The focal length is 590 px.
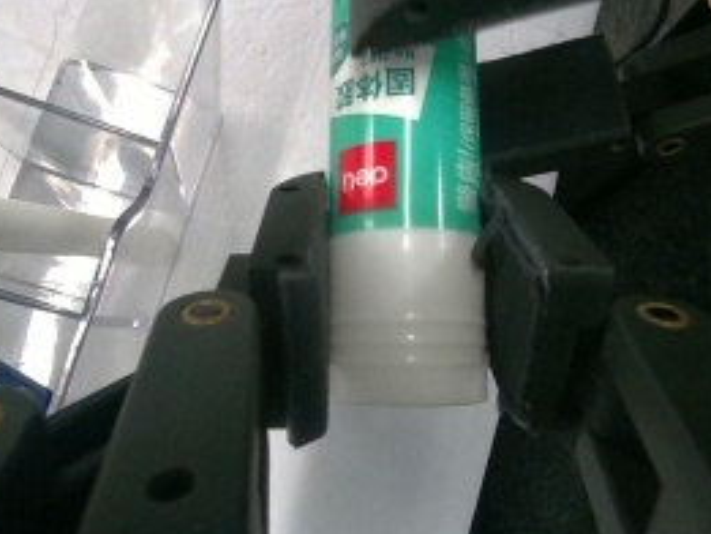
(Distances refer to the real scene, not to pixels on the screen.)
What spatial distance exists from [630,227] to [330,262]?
0.744ft

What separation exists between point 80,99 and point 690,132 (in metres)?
0.194

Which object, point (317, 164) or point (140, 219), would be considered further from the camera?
point (317, 164)

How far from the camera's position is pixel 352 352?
84 millimetres

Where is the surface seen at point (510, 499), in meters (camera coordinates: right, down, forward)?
(0.066, 0.099, 0.247)

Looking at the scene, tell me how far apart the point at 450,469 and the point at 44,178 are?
0.182 m

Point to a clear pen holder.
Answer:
[126, 118]

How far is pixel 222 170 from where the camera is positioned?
0.220 metres

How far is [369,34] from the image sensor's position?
0.255ft

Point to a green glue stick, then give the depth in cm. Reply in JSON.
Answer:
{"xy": [407, 159], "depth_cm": 8.1}

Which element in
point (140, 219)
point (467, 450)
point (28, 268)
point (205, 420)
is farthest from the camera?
point (467, 450)

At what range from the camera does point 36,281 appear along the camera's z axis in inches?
7.97

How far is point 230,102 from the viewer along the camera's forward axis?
0.731ft

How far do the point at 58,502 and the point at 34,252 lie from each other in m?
0.098

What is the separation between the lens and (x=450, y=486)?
0.732ft

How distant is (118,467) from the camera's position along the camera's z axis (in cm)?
4.9

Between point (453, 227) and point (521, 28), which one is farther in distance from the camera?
point (521, 28)

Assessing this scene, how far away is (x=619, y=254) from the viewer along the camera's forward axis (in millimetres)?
265

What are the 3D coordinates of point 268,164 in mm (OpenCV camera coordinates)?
(-33, -38, 223)
